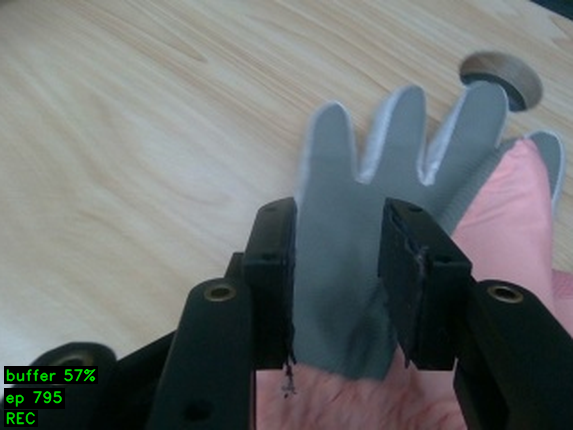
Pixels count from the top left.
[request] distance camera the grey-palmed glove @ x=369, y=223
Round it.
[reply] 14 cm
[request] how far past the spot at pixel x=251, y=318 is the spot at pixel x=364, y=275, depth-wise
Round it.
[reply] 6 cm
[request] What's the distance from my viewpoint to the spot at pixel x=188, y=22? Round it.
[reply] 24 cm
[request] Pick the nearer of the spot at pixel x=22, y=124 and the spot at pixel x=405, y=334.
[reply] the spot at pixel x=405, y=334
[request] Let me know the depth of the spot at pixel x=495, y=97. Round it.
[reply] 17 cm
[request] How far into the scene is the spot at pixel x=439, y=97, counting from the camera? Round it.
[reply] 22 cm
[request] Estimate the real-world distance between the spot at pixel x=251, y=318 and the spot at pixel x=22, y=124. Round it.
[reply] 20 cm
